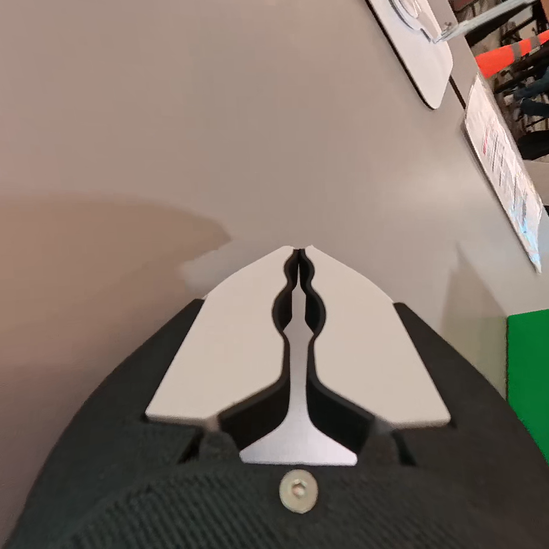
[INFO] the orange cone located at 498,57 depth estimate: 2.220 m
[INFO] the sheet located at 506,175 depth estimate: 0.481 m
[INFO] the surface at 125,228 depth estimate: 0.125 m
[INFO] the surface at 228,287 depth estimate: 0.104 m
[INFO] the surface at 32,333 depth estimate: 0.103 m
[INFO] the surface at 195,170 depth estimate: 0.147 m
